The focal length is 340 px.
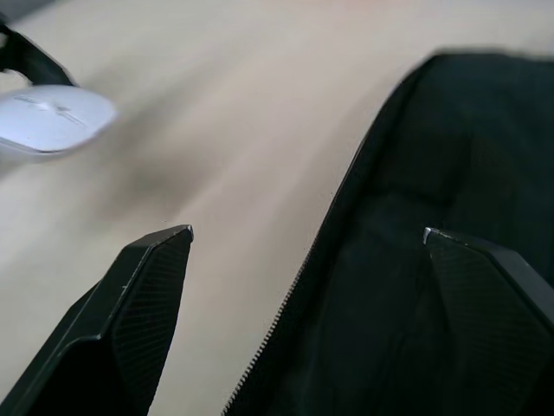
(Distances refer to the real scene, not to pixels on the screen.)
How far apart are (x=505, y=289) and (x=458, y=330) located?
0.02 m

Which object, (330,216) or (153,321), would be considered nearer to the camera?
(153,321)

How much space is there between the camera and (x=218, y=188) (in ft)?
0.78

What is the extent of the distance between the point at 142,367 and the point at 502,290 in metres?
0.07

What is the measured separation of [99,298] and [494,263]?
7.8 centimetres

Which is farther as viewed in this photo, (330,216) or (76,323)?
(330,216)

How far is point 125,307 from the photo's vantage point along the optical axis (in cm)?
6.0

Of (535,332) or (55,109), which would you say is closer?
(535,332)

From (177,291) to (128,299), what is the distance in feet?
0.09

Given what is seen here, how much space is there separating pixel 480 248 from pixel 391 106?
15.9 cm

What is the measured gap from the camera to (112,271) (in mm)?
68

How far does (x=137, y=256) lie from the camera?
72 mm

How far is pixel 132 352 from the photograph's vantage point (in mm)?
62

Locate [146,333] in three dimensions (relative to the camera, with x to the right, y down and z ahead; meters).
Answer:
(-0.026, 0.026, 0.068)

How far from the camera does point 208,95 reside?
310 mm

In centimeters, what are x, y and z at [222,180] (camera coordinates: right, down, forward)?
(-3.9, -1.6, 24.2)

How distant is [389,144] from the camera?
19.9 centimetres

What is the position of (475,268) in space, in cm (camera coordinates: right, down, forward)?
(4.4, 1.4, 7.6)

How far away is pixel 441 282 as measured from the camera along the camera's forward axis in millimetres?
92

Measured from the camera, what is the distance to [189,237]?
0.10 m

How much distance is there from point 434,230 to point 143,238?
3.13 inches
